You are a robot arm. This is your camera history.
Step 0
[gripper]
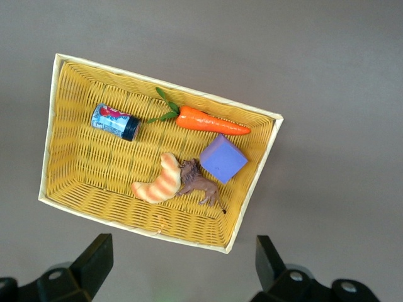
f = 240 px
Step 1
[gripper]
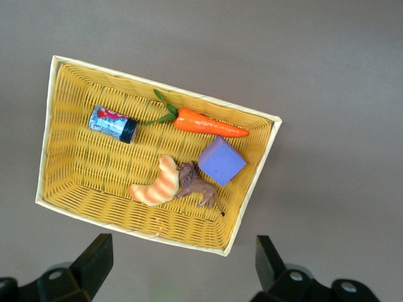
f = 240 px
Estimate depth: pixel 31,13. ~0.429 m.
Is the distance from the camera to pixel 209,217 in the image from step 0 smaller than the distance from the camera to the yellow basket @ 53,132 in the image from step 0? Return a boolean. False
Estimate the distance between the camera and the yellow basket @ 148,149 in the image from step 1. ~0.492 m.
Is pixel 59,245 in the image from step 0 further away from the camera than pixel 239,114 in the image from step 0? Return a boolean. True
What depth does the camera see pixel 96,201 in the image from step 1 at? ~0.498 m.
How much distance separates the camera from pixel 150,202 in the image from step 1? ~0.487 m.
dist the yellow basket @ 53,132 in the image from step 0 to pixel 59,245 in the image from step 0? ~0.291 m.
